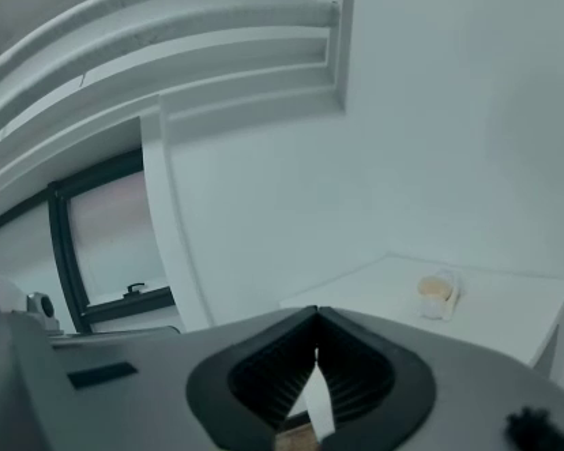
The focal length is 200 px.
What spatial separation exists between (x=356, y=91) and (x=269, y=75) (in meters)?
0.50

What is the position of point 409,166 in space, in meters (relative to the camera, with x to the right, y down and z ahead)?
(0.472, -0.215, 0.653)

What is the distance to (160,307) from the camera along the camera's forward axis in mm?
1094

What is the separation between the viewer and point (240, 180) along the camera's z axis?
36.54 inches

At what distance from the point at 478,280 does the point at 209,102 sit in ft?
4.33

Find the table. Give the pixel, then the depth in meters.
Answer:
[495, 312], 0.288 meters

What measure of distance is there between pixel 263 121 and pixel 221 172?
32.9cm

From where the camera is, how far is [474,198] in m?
0.42

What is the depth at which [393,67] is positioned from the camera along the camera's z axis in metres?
0.55

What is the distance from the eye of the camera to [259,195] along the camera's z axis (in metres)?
0.93

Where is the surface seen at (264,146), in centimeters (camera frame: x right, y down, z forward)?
(-8.9, -37.7, 95.0)

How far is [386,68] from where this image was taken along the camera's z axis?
1.911 feet

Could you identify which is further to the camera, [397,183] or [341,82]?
[341,82]

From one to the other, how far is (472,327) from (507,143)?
0.43 meters

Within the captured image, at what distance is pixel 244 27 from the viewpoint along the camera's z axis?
2.358ft

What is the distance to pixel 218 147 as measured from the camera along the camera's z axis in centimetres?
92.6

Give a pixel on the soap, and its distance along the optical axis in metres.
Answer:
(435,292), 0.412 metres

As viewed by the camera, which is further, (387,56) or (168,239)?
(168,239)

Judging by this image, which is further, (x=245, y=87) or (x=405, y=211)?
(x=245, y=87)
